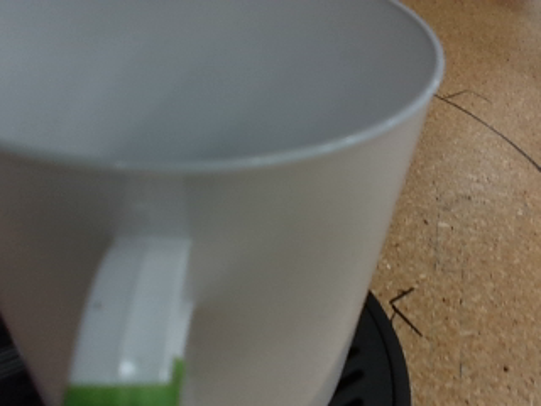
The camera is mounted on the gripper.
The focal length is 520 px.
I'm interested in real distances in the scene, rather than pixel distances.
Query: Let me check the distance from the spot at pixel x=491, y=14 to the spot at pixel x=421, y=227. Tell me briefly.
Result: Roughly 29.3 cm in a straight line.
Query: Let me check the distance from the spot at pixel x=450, y=334 to the spot at pixel x=521, y=115. Tell me briefly.
Result: Roughly 18.5 cm in a straight line.
Query: Let me check the distance from the spot at pixel x=376, y=362 to the spot at pixel x=442, y=124. Tell me briefly.
Result: Roughly 19.7 cm in a straight line.
Query: how far away is the spot at pixel x=470, y=251 from the camera in this shot
Tell me briefly.
Result: Approximately 23.3 cm.
Query: I need to know: is the spot at pixel x=421, y=227 nearer the camera than the spot at pixel x=450, y=334 is? (yes/no)
Result: No
